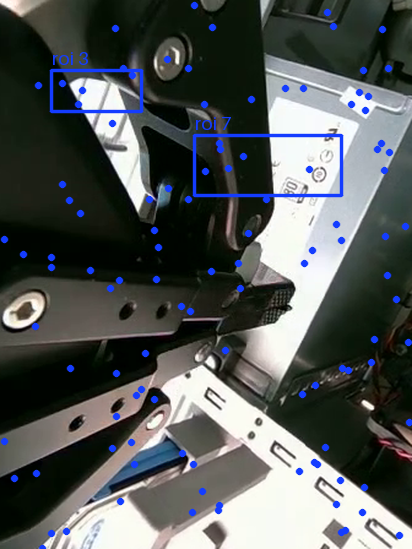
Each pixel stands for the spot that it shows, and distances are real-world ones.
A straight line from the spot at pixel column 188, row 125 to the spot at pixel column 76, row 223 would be 3.2 cm long.
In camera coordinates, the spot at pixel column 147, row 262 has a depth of 9.6 cm.
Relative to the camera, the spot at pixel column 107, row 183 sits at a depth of 8.0 cm.
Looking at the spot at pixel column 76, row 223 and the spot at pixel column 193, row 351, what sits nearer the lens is the spot at pixel column 76, row 223.
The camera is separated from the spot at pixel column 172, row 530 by 28.0 cm.
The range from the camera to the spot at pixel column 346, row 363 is 27.8 cm.
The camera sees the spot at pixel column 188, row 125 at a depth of 9.5 cm.
